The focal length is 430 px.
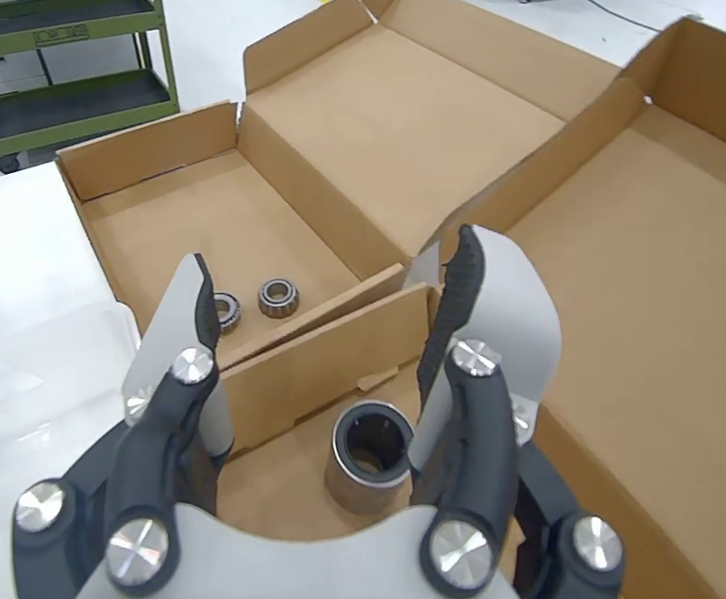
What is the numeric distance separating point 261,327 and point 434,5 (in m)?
0.407

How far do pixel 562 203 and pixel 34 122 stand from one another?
164.1cm

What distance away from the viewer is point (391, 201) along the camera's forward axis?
382 millimetres

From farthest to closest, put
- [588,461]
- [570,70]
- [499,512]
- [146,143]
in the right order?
[146,143] → [570,70] → [588,461] → [499,512]

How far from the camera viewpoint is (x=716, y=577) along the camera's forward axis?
23.0 centimetres

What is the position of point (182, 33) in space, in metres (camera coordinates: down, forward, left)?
(-1.344, 1.958, 0.915)

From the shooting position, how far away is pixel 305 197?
44.2cm

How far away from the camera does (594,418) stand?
0.892 feet

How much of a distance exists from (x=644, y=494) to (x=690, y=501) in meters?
0.022

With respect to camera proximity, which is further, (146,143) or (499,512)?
(146,143)

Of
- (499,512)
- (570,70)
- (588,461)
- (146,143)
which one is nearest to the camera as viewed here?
(499,512)

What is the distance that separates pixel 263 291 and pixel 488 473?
32.9cm

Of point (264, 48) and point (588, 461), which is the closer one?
point (588, 461)

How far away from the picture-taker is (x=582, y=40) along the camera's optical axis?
223.5cm

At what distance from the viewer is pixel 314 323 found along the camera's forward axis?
31.3 cm

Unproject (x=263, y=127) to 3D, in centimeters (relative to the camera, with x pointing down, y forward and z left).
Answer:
(-19.4, 46.1, 11.4)

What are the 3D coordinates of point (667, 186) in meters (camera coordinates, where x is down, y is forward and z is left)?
(-0.073, 0.283, -0.197)

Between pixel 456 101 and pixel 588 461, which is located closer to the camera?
pixel 588 461

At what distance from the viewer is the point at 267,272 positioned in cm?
41.2

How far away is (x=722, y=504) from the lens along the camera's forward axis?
237mm

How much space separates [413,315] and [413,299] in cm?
1.4

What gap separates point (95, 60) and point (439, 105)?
159.7cm

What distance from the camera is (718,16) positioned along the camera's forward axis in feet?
8.766
